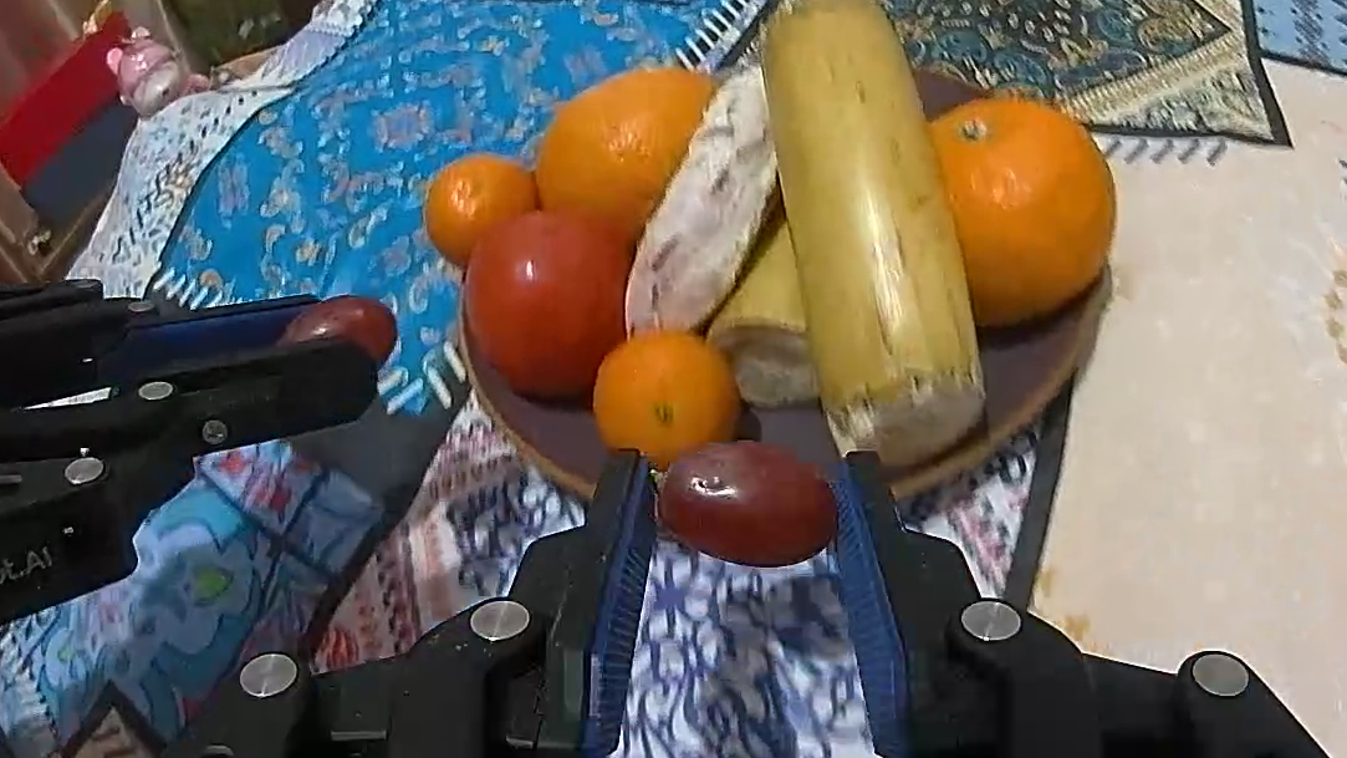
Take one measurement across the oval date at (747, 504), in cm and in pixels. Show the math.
Real size ≈ 2.0 cm
Edges: (741, 564), (754, 439)
Size in pixels = √((754 - 741)² + (564 - 439)²) = 126 px
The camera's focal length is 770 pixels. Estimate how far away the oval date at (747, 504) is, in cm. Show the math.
Distance from the camera = focal length × real size / size in pixels = 770 × 2.0 / 126 = 12.2 cm
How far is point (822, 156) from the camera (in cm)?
16.6
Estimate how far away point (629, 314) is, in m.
0.19
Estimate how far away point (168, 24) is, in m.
1.28
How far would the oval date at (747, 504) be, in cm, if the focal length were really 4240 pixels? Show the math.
Distance from the camera = focal length × real size / size in pixels = 4240 × 2.0 / 126 = 67.3 cm
